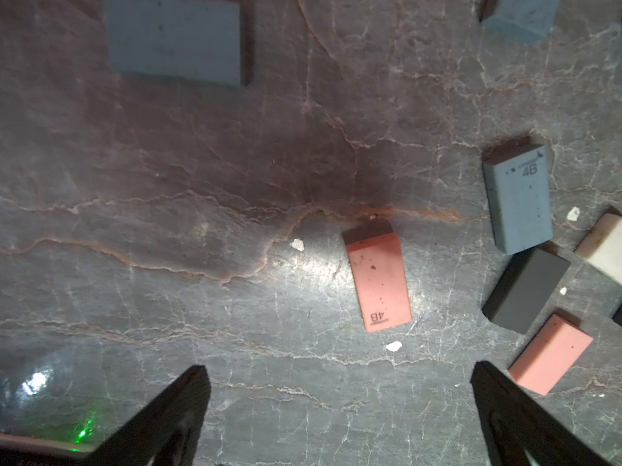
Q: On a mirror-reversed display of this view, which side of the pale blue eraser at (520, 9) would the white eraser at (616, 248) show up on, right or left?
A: Left
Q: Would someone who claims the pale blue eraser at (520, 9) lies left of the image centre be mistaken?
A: Yes
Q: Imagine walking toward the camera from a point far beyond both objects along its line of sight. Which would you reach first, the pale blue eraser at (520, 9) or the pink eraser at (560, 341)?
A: The pink eraser
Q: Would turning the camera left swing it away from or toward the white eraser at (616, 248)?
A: Away from
